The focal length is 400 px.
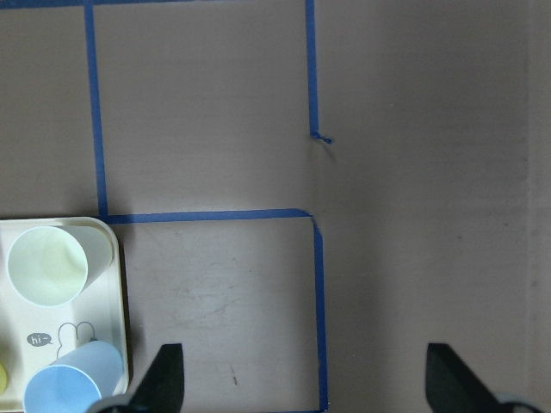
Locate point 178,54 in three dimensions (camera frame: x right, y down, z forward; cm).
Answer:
(-10.8, -16.8, 43.6)

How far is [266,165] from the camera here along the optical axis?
44.6cm

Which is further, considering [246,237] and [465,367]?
[246,237]

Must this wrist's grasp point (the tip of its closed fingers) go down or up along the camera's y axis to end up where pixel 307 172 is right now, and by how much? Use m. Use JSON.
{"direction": "up", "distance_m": 0.097}

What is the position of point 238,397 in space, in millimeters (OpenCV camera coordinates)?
(-45, 221, 467)

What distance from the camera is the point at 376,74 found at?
1.437 ft

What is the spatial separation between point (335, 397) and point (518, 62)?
17.01 inches

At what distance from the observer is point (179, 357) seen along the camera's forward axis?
5.51 inches

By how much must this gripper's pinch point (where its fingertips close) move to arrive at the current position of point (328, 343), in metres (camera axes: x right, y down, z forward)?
(0.046, 0.100, 0.302)

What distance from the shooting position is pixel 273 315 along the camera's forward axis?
459 millimetres

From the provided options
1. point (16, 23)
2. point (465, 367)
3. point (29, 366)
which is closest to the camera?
point (465, 367)

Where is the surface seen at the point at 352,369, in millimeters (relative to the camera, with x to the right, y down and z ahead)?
(87, 188, 465)

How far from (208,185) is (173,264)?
99 millimetres

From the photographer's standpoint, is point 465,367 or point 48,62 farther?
point 48,62

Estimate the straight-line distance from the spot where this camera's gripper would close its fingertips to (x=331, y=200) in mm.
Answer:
300

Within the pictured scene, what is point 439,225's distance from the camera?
45.1cm

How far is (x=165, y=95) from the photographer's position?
0.44m

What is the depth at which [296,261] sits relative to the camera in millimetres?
454

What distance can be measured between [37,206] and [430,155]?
0.45 meters

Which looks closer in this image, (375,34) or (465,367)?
(465,367)

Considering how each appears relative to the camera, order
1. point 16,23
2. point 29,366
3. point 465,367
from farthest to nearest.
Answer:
1. point 29,366
2. point 16,23
3. point 465,367

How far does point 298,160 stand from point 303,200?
0.150 ft

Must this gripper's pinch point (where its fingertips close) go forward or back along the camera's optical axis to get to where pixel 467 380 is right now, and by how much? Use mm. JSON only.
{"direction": "back", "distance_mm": 42}

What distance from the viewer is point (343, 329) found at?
0.46m

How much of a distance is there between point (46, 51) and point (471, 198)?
498 mm

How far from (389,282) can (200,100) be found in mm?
296

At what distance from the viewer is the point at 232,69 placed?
43.7 cm
